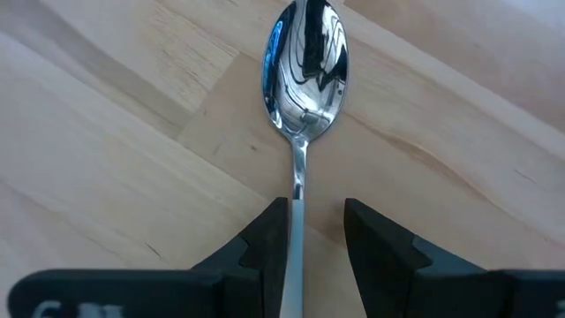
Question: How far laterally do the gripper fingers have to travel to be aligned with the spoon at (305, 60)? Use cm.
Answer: 0.3 left

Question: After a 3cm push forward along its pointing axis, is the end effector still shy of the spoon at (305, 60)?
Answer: Nope.

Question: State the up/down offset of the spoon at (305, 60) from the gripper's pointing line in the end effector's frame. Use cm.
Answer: 5.4 up

